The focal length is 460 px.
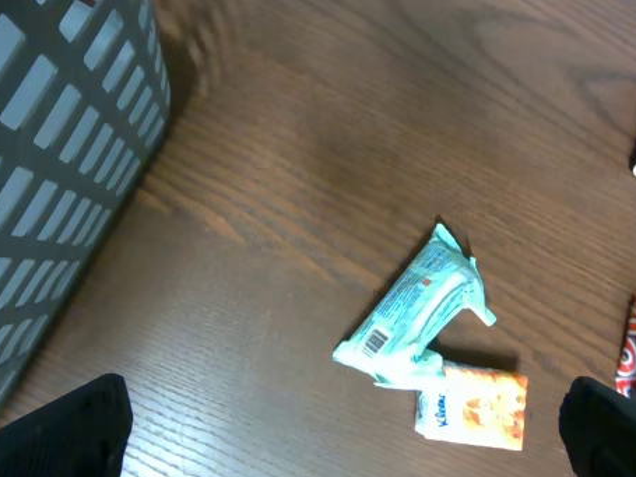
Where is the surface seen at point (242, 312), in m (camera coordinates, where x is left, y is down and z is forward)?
(0.055, 0.054, 0.337)

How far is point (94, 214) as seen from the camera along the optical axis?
26.6cm

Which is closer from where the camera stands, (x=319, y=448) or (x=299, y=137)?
(x=319, y=448)

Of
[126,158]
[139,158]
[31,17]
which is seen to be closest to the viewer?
[31,17]

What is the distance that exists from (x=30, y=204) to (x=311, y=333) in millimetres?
206

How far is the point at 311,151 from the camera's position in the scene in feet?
1.169

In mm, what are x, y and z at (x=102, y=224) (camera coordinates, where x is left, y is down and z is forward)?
(135, -9, 293)

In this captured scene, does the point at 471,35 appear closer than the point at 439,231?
No

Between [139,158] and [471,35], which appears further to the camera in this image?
[471,35]

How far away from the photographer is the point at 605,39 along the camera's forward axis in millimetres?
393

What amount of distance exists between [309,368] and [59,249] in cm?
18.3

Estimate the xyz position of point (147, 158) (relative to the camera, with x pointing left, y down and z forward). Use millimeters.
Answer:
(121, -57, 331)

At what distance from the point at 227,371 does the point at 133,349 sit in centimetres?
6.8

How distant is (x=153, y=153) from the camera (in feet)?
1.132

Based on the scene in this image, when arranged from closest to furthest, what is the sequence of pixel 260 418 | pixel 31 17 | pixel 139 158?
pixel 31 17, pixel 139 158, pixel 260 418

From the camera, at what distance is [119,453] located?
100mm

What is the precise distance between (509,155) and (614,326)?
16.8cm

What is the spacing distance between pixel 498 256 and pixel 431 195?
0.244ft

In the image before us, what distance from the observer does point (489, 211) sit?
0.364 m

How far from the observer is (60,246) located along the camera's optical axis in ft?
0.795

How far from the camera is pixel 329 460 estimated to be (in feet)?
1.085

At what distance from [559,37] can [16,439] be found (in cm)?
46.2

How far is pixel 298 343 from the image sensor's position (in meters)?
0.338
